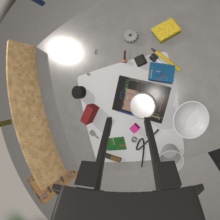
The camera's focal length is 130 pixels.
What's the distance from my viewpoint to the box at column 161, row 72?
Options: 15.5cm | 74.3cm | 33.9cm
33.9cm
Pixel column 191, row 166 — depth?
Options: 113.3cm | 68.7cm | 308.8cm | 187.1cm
113.3cm
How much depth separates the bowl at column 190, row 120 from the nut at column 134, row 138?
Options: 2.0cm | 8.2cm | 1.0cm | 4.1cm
8.2cm
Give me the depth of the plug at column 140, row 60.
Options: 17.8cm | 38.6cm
38.6cm
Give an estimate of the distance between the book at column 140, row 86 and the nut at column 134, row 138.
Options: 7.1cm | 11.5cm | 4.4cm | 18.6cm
18.6cm
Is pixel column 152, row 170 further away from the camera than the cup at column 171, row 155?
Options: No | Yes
Yes
